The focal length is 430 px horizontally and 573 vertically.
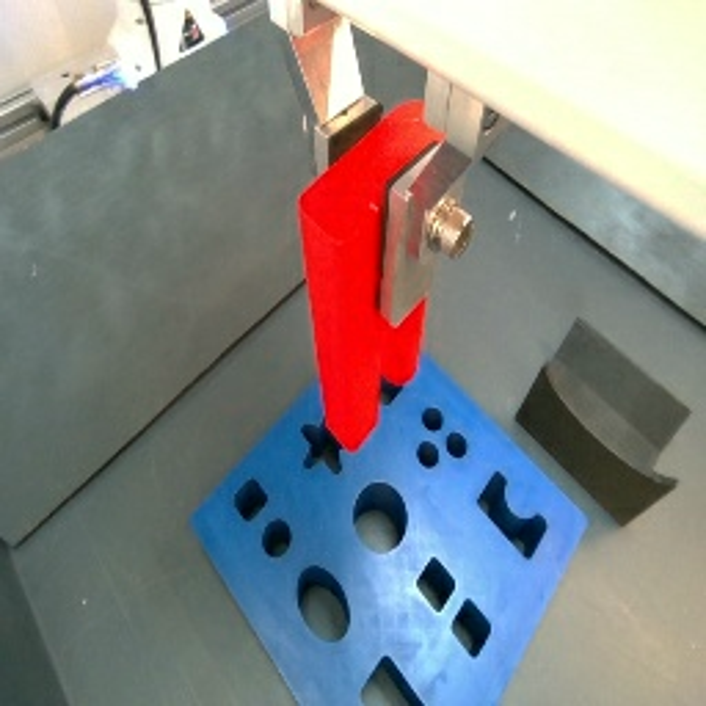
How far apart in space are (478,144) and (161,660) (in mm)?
370

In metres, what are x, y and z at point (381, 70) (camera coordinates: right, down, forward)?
(0.047, -0.271, 0.543)

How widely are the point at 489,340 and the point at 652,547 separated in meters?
0.21

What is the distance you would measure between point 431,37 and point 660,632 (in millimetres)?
430

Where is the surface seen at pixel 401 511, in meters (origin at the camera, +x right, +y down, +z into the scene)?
(0.047, 0.098, 0.362)

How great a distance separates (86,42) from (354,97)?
78.1cm

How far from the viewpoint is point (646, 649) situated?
13.80 inches

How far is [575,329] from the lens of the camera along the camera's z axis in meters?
0.45

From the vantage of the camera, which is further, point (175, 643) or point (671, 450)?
point (671, 450)

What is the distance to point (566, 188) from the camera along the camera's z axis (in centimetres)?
56.1

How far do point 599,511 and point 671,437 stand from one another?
3.82 inches

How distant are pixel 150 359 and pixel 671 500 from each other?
20.05 inches

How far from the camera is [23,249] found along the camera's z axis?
1.185 ft

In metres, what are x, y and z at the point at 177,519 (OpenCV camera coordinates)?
(-0.151, 0.112, 0.390)

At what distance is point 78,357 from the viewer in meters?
0.39

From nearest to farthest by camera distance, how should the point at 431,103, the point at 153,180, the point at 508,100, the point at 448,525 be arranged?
the point at 508,100 < the point at 431,103 < the point at 448,525 < the point at 153,180

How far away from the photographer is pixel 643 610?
363mm

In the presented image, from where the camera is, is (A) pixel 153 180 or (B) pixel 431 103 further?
(A) pixel 153 180

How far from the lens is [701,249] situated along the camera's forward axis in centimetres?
53.8

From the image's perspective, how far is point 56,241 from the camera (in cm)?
37.3

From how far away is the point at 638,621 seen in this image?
14.15 inches

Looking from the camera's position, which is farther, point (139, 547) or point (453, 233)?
point (139, 547)

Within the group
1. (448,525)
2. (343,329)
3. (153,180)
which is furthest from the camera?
(153,180)
